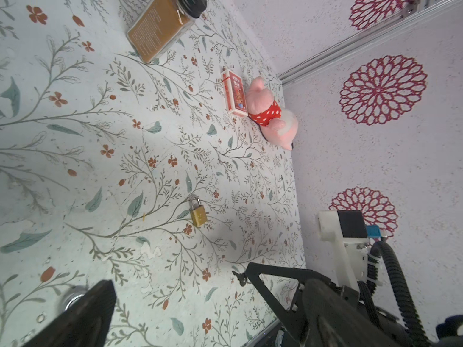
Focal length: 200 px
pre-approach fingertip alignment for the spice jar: left: 4.4 centimetres / up: 13.8 centimetres
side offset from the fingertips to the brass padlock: left: 1.5 centimetres
